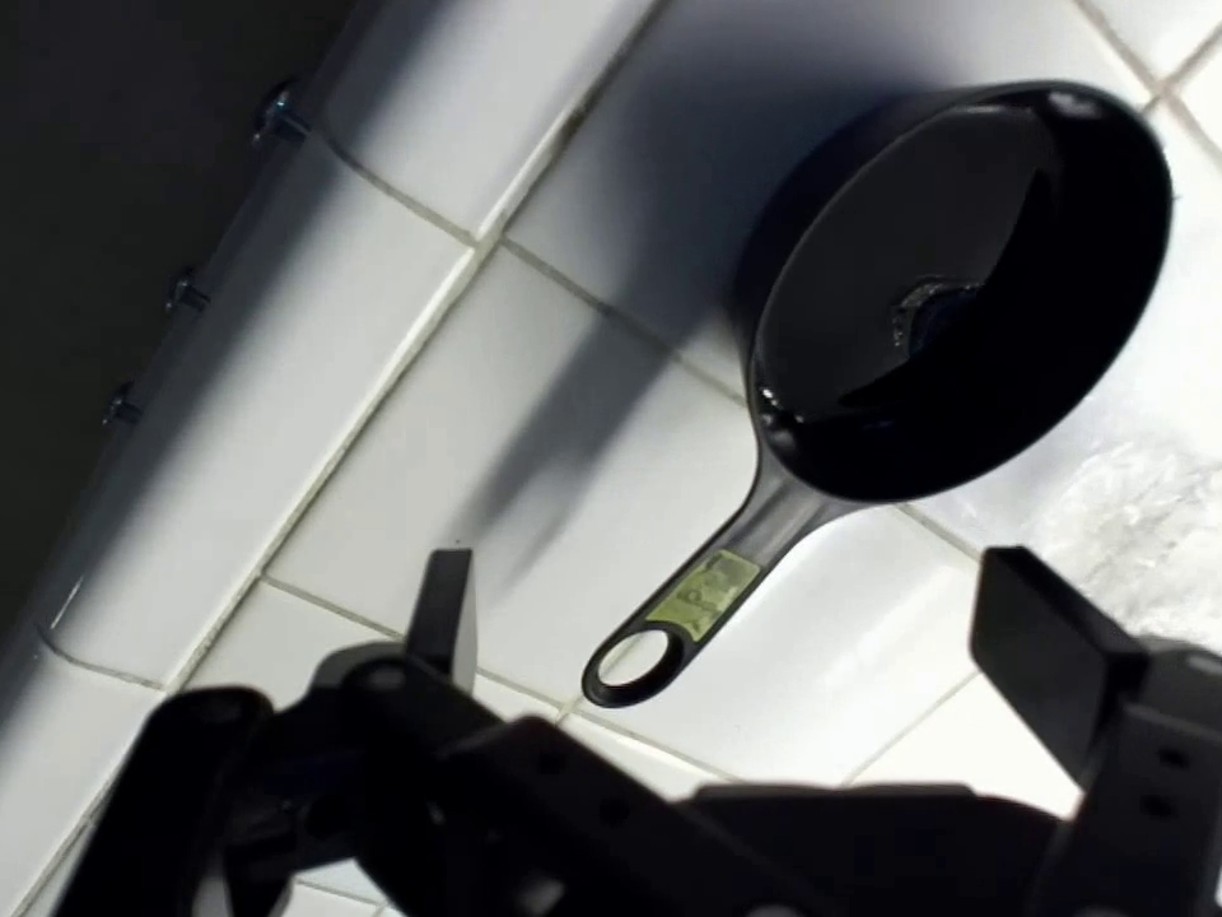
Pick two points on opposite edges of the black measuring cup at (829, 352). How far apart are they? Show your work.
Real size ≈ 6.8 cm
Edge pixels: (754, 238), (924, 497)
Size in the image = √((924 − 754)² + (497 − 238)²) = 310 px
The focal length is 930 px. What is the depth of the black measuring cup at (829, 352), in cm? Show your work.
Depth = focal length × real size / size in the image = 930 × 6.8 / 310 = 20.4 cm
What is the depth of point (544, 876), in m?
0.083
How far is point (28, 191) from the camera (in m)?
1.056
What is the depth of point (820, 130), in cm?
20.4
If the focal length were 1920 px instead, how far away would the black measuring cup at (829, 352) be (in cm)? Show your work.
Depth = focal length × real size / size in the image = 1920 × 6.8 / 310 = 42.1 cm
